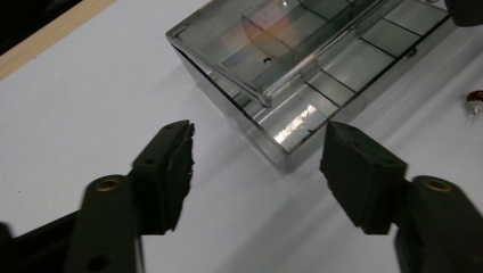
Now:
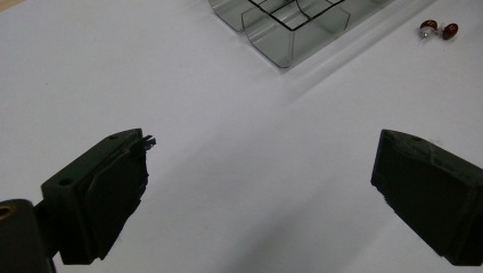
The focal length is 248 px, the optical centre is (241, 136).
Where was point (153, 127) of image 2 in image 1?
hidden
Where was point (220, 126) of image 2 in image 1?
[208, 261]
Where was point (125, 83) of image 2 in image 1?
hidden
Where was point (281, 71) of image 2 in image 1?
[282, 173]
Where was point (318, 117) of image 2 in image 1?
[334, 248]
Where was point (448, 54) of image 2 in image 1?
out of view
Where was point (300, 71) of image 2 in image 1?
[306, 171]
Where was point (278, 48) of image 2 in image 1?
[275, 150]
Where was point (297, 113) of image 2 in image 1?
[306, 240]
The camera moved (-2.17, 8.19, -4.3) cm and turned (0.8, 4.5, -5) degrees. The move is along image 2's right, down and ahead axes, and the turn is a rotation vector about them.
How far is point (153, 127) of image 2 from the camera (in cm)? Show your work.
Same point in image 1: hidden, so can't triangulate
Depth by eye: about 19.4 cm
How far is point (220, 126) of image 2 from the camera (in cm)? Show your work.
Same point in image 1: (208, 261)
Lens distortion: small
With the camera's turn undone = (208, 261) rotated by (-0.8, -4.5, 5) degrees = (176, 263)
Shift in y = 263 - 126 = 137 px
Pixels from centre = 263 - 136 = 127 px
Depth = (focal length * move down - pixels from centre * move ahead) / shift = (248 * 8.19 - 127 * (-4.3)) / 137 = (2031.12 - (-546.1)) / 137 = 2577.22 / 137 = 18.8 cm
